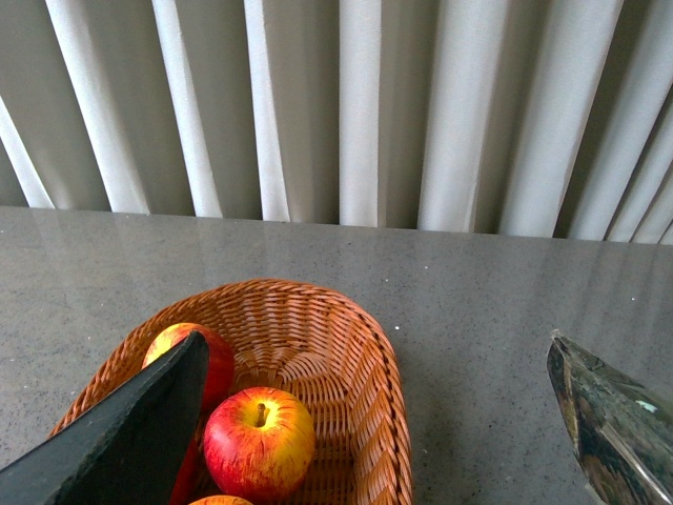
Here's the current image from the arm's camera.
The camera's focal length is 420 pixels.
depth to the point at column 248, row 17 ... 20.7 inches
the point at column 393, row 270 depth value ... 22.8 inches
the point at column 64, row 189 z-depth ... 28.4 inches
nearer the camera, the point at column 299, row 174 or the point at column 508, row 19 ... the point at column 508, row 19
